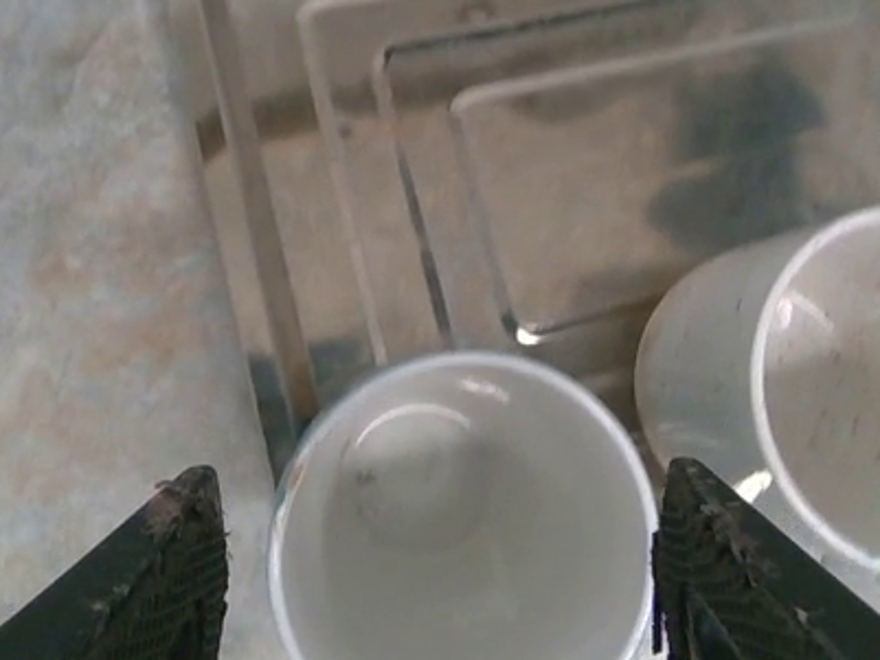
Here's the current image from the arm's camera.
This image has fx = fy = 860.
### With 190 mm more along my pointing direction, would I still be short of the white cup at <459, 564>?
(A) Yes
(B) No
B

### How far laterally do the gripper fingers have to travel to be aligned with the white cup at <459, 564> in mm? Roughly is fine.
7 mm right

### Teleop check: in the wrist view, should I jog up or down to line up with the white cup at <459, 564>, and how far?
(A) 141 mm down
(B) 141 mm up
A

